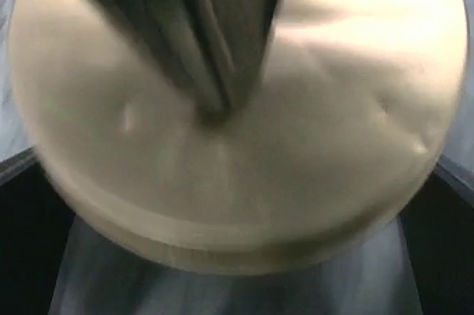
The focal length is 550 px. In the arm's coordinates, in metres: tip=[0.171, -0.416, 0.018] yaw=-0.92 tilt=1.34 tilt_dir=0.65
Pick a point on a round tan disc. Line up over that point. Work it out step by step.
Round tan disc: at (338, 137)
Going straight down, the gripper lands at: (238, 156)
Offset right in the picture: about 0.018 m
Offset up in the picture: about -0.019 m (measured in the arm's xy plane; from this camera angle, the point appears above the landing spot)
Picture right, in the arm's axes = (cos(yaw), sin(yaw)) = (cos(-0.92), sin(-0.92)) = (0.606, -0.796)
Picture up, in the arm's axes = (-sin(yaw), cos(yaw)) = (0.796, 0.606)
Move = offset right * picture right + offset up * picture up = 0.018 * (0.606, -0.796) + (-0.019) * (0.796, 0.606) = (-0.004, -0.026) m
Target = tip + move = (0.171, -0.416) + (-0.004, -0.026) = (0.167, -0.442) m
Distance to move = sqrt((-0.004)^2 + (-0.026)^2) = 0.026 m
Lined up already (within 0.02 m)? 0.026 >= 0.02, so no
